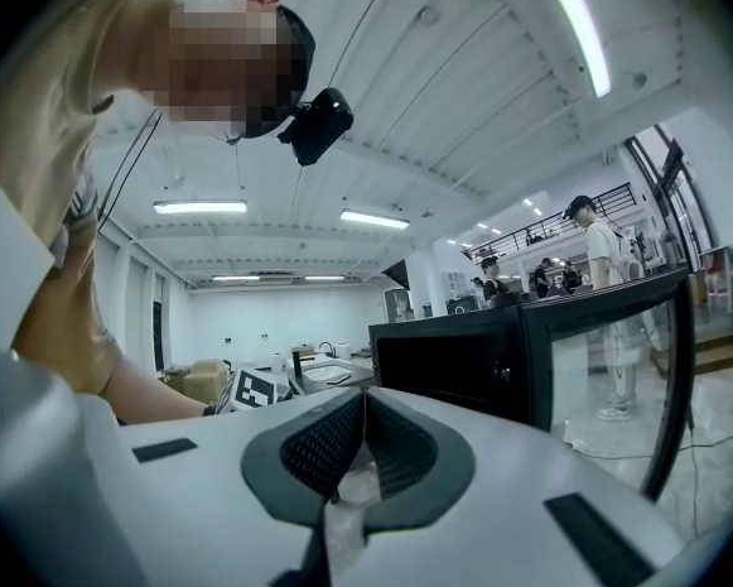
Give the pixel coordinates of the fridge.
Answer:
(458, 351)

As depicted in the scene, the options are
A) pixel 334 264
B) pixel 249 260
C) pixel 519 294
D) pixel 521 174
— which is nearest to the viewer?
pixel 519 294

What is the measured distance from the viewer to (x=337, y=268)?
17.524 feet

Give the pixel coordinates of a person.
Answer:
[593, 245]

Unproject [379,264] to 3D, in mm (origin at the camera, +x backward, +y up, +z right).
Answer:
(-5611, 863, 373)

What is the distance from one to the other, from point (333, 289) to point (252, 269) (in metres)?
2.434

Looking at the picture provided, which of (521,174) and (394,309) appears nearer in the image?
(521,174)

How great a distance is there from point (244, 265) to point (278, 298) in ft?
4.691

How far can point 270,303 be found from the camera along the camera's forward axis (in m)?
5.382

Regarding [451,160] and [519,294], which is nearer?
[519,294]

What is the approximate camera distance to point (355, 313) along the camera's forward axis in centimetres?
605.7

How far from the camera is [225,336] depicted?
15.981 feet

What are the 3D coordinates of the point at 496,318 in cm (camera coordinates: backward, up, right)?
(-21.3, -3.2, 16.4)

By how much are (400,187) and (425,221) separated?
4.370ft

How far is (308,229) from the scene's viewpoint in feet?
11.457

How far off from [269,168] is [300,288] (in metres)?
4.097

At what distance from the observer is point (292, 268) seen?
4908 mm

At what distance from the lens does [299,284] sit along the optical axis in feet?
18.604

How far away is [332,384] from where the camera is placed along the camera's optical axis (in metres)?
1.066
